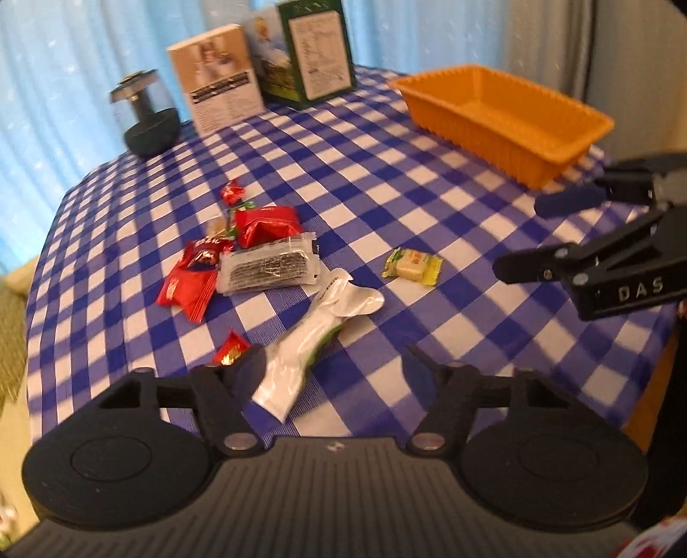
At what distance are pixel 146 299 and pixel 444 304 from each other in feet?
0.882

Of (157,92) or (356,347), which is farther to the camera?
(157,92)

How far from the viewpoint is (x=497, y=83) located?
406mm

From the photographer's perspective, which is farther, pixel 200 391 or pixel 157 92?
pixel 157 92

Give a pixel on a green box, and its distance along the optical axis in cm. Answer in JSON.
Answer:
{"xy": [316, 52], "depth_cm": 44.3}

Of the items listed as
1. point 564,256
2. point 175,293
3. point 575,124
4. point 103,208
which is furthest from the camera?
point 103,208

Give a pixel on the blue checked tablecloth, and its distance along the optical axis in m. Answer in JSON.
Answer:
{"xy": [387, 180], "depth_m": 0.334}

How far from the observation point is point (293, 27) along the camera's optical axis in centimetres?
39.5

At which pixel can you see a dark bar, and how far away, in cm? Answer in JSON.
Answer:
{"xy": [269, 268], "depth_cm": 25.3}

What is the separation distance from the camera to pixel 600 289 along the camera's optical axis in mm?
91

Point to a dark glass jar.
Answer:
(148,114)

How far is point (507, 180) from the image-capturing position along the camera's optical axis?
0.310 meters

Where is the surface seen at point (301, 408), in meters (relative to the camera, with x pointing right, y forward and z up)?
(-0.021, 0.192, -0.088)

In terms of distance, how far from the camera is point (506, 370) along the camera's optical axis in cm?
18.4

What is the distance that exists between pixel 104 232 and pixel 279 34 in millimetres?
400

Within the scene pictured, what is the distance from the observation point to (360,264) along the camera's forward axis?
264mm

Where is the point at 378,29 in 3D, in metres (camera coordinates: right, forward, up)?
(0.124, 0.717, 0.689)

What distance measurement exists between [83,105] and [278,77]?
1.964ft

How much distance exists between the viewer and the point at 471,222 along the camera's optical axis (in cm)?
27.7

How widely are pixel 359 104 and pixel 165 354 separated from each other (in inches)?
18.17

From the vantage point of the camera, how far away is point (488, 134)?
29.1 cm

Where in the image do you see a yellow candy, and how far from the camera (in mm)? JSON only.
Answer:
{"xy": [412, 267], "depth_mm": 240}

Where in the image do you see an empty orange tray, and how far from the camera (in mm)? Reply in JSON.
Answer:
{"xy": [503, 116], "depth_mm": 416}
